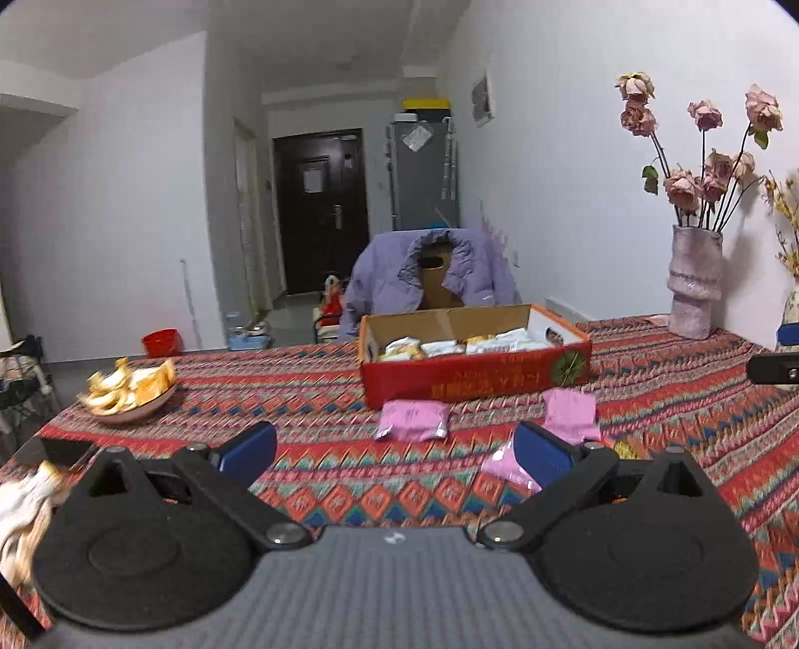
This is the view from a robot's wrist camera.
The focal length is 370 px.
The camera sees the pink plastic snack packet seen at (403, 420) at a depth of 43.1 centimetres.
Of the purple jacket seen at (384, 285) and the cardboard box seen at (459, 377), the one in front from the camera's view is the cardboard box.
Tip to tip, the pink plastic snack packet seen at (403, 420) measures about 8.0 centimetres.
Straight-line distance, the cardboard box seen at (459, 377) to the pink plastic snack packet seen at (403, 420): 9.9 centimetres.
